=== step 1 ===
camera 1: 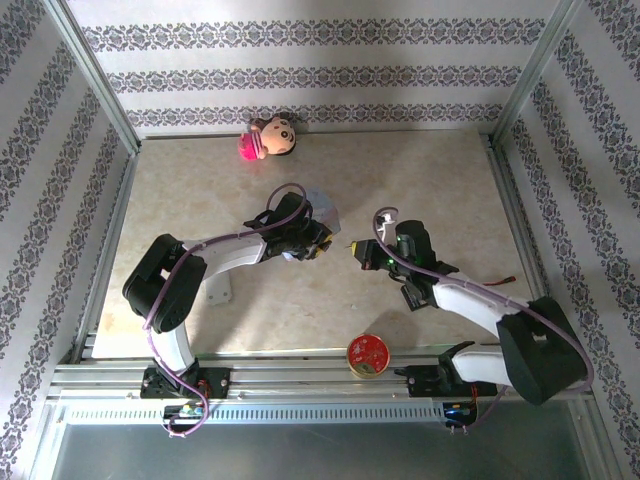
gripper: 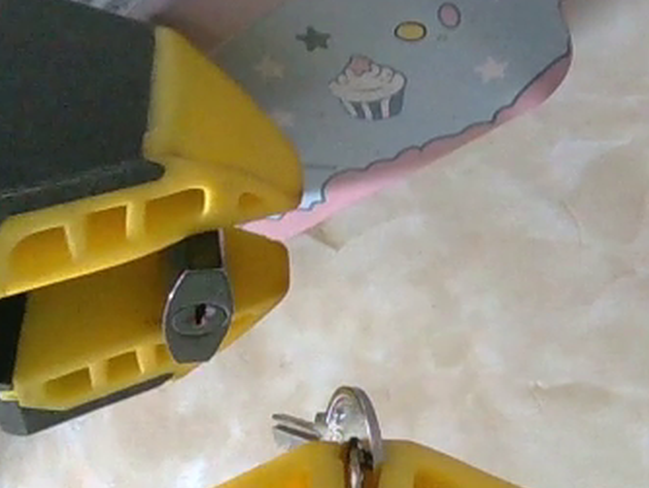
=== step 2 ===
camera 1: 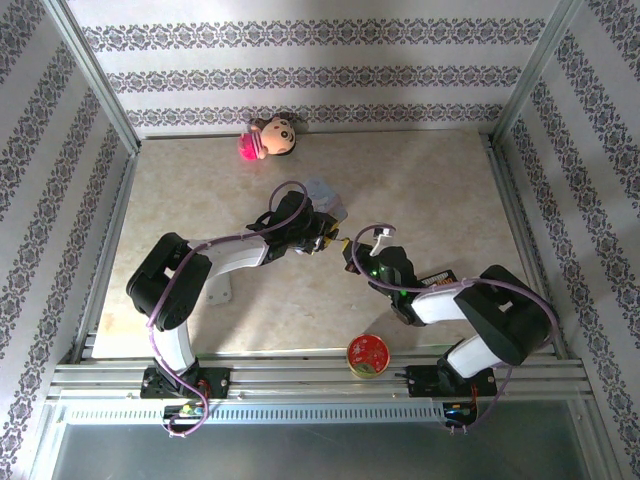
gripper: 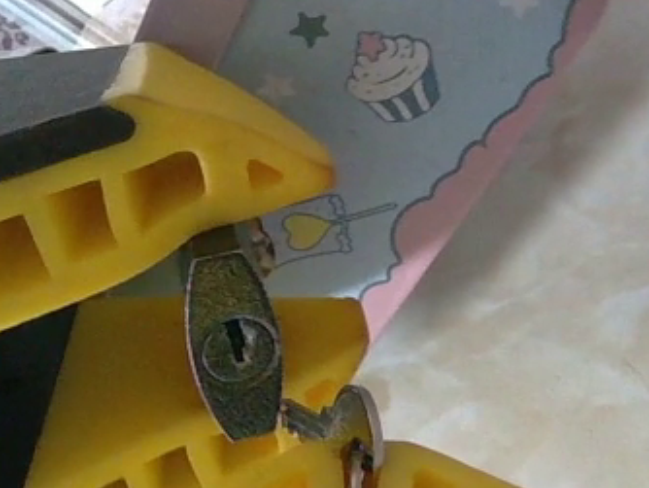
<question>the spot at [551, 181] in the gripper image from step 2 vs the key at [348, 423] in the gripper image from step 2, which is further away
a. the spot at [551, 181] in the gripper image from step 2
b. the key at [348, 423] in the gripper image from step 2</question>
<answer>a</answer>
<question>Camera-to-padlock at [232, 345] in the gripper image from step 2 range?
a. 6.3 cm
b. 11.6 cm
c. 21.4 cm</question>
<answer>b</answer>
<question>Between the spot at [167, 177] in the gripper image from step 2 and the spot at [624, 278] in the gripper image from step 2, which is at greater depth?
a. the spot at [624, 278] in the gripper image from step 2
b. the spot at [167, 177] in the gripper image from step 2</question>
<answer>a</answer>
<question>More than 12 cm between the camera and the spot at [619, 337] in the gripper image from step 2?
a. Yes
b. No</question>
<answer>a</answer>
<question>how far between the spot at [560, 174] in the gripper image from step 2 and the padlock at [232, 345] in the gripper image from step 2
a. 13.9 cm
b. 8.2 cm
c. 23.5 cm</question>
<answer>a</answer>
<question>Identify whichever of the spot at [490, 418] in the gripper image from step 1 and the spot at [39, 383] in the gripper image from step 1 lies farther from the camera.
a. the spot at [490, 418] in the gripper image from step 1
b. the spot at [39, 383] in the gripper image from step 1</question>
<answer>a</answer>
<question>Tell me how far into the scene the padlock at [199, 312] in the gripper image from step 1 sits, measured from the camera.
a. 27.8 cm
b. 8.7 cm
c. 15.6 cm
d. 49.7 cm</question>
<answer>c</answer>
